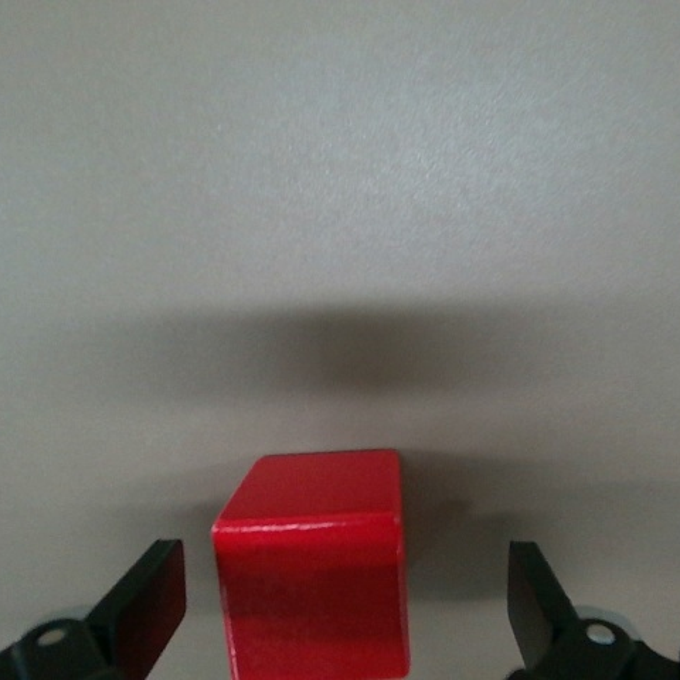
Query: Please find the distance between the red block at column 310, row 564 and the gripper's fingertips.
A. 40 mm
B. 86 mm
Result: A
